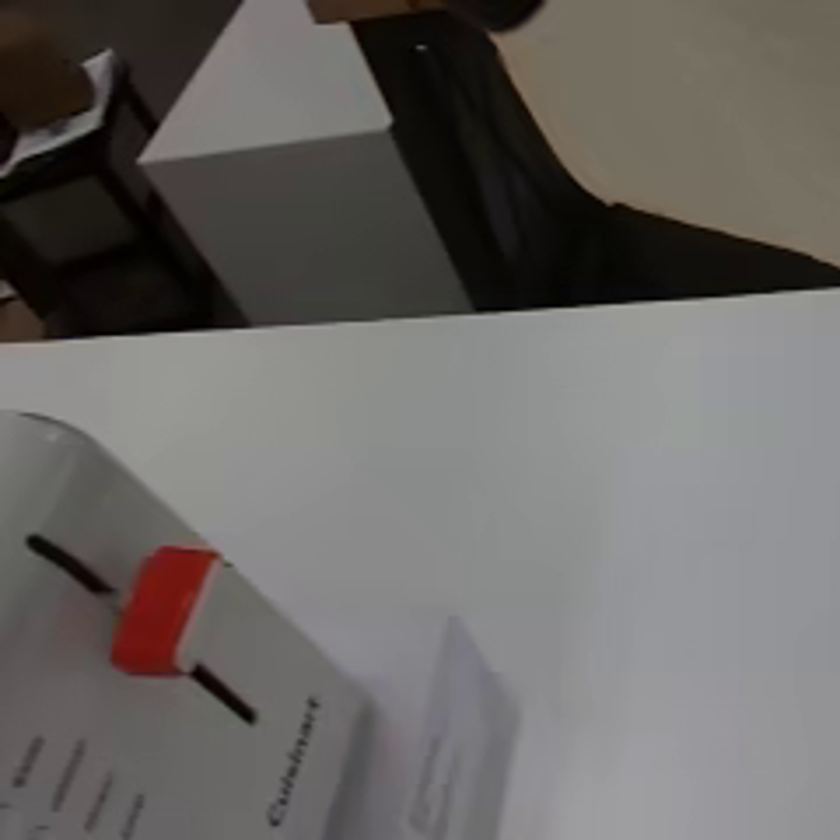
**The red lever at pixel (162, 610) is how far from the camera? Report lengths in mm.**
Approximately 283 millimeters

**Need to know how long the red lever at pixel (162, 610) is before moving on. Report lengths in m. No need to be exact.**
Approximately 0.04 meters

